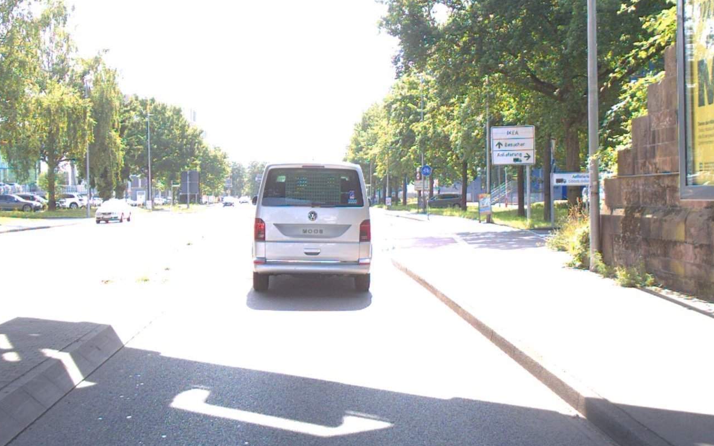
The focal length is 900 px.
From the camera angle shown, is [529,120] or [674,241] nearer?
[674,241]

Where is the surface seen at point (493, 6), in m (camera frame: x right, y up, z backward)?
(4.86, 7.37, -31.90)

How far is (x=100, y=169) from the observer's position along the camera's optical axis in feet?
247

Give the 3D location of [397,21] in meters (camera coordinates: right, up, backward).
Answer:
(1.53, 7.34, -34.07)

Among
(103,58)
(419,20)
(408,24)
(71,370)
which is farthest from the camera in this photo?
(103,58)

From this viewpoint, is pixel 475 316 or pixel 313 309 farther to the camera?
pixel 313 309

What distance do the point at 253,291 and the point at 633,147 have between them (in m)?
6.22

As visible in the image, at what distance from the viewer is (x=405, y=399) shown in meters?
6.82

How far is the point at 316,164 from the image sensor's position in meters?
12.9

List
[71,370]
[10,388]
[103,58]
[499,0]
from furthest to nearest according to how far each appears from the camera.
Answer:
[103,58] > [499,0] > [71,370] > [10,388]

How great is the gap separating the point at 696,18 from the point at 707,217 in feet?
7.80

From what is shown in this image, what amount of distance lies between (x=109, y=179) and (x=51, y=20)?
2311cm

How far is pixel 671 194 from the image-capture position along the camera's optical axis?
38.8 feet

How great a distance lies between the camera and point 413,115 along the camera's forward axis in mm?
71825

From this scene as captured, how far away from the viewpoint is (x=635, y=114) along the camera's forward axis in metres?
13.9

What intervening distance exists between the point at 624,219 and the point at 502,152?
2040 centimetres

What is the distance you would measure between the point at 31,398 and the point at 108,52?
69043mm

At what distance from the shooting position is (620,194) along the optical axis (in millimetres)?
14641

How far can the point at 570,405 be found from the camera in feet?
21.8

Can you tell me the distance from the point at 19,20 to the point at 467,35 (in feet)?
90.8

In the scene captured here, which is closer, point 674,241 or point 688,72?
point 688,72

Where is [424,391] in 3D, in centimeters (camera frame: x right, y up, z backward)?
(53, -127, -714)

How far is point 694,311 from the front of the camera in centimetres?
1051
